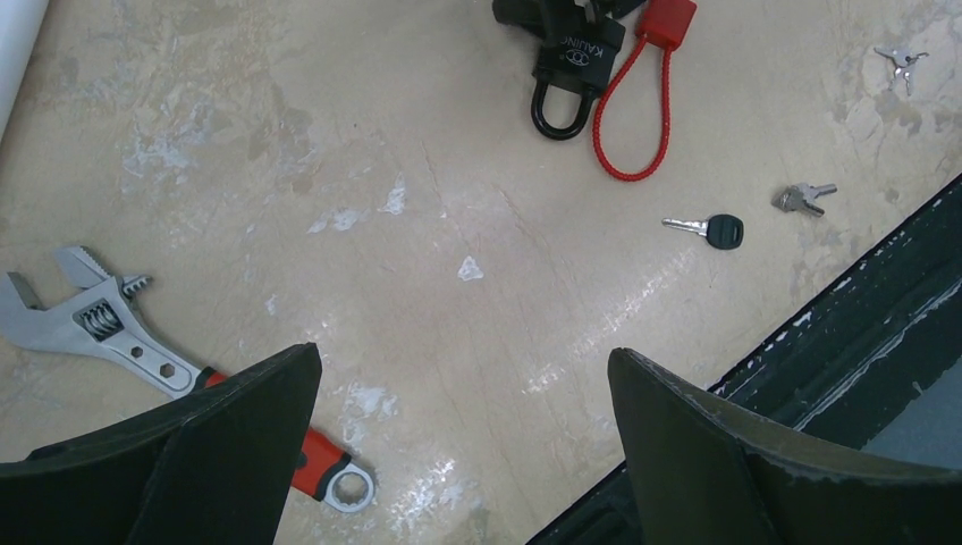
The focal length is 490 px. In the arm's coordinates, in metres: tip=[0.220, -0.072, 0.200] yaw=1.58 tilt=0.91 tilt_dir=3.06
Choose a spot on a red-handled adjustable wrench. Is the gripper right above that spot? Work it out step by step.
Red-handled adjustable wrench: at (114, 329)
Where the gripper would land: (440, 329)
Error right in the image ≈ -0.199 m
Error up in the image ≈ 0.000 m
Image right, in the arm's axes = (cos(yaw), sin(yaw)) = (cos(1.58), sin(1.58)) = (-0.009, 1.000)
Image up, in the arm's axes = (-sin(yaw), cos(yaw)) = (-1.000, -0.009)
Move = error right · image right + error up · image up = -0.199 · (-0.009, 1.000) + 0.000 · (-1.000, -0.009) = (0.002, -0.199) m
New position = tip + move = (0.220, -0.072) + (0.002, -0.199) = (0.222, -0.271) m
Length of the move = √(0.002² + (-0.199)²) = 0.199 m
Lined up (within 0.02 m)? 0.199 ≥ 0.02, so no
